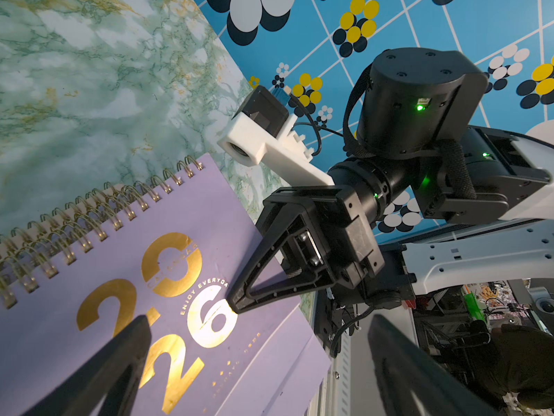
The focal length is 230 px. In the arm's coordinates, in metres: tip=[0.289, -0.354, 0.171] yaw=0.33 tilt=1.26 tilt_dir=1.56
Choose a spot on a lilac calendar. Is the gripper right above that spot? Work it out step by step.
Lilac calendar: at (62, 346)
Spot straight below the gripper: (158, 344)
Error right in the picture ~ -0.045 m
Error up in the picture ~ -0.004 m
Picture right, in the arm's axes = (cos(yaw), sin(yaw)) = (cos(0.33), sin(0.33)) = (0.946, 0.324)
Picture up, in the arm's axes = (-sin(yaw), cos(yaw)) = (-0.324, 0.946)
Move = error right * picture right + error up * picture up = -0.045 * (0.946, 0.324) + (-0.004) * (-0.324, 0.946) = (-0.041, -0.018) m
New position = tip + move = (0.289, -0.354) + (-0.041, -0.018) = (0.248, -0.372) m
Length of the move = sqrt((-0.041)**2 + (-0.018)**2) = 0.045 m
Lined up (within 0.02 m)? 0.045 >= 0.02, so no
